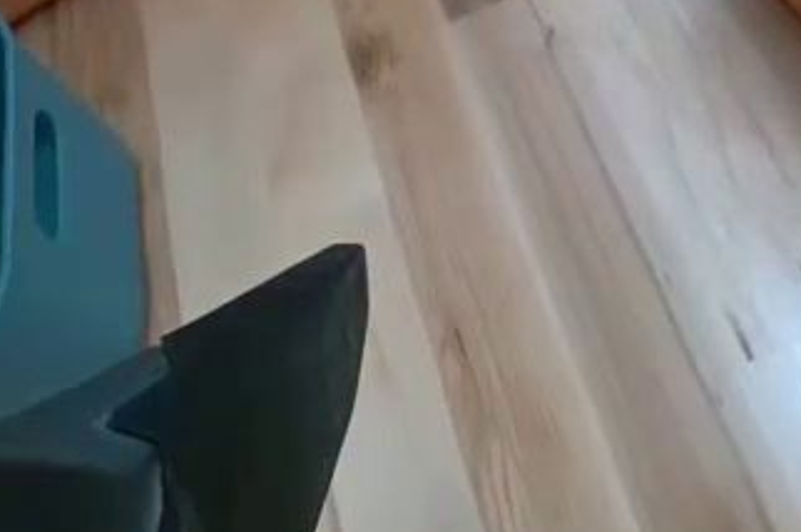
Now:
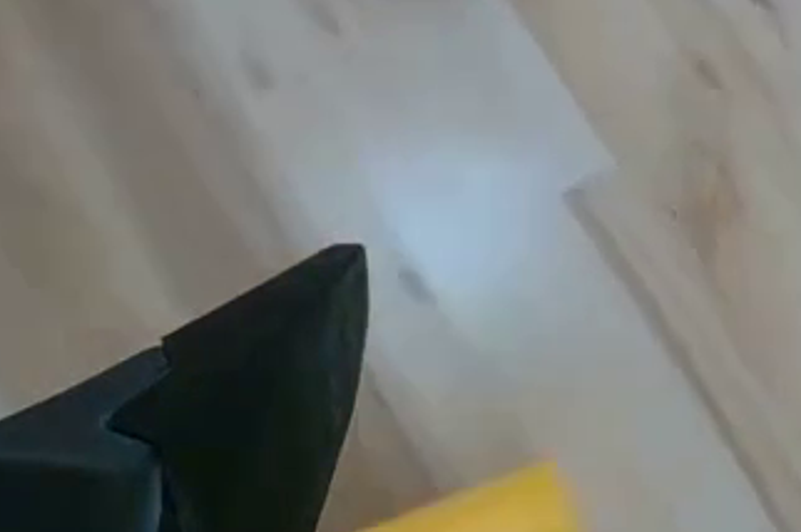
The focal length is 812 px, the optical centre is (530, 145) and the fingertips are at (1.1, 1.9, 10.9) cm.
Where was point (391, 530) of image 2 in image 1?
out of view
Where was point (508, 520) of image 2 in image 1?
out of view
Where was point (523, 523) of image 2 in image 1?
out of view
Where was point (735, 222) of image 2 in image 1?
out of view
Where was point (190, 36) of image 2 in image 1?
[683, 296]
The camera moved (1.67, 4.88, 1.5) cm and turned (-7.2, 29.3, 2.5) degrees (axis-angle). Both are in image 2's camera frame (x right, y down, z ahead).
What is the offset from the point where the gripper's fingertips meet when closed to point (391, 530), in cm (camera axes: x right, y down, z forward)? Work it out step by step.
In image 1: out of view, so can't triangulate
Estimated depth ~ 19.2 cm
Right of the camera = (x - centre x) * depth / focal length = (391 - 530) * 19.2 / 812 = -3.3 cm
Down from the camera = (y - centre y) * depth / focal length = (530 - 145) * 19.2 / 812 = 9.1 cm
Offset = (right, down, depth) - fingertips = (-3.3, 9.1, 19.2) - (1.1, 1.9, 10.9) = (-4.4, 7.2, 8.3) cm
Would closing now pinch that exact spot? no
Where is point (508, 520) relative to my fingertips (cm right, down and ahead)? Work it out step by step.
In image 1: out of view, so can't triangulate
Estimated depth ~ 19.2 cm
Right of the camera = (x - centre x) * depth / focal length = (508 - 530) * 19.2 / 812 = -0.5 cm
Down from the camera = (y - centre y) * depth / focal length = (520 - 145) * 19.2 / 812 = 8.9 cm
Offset = (right, down, depth) - fingertips = (-0.5, 8.9, 19.2) - (1.1, 1.9, 10.9) = (-1.6, 7.0, 8.3) cm
Would closing now pinch that exact spot? no
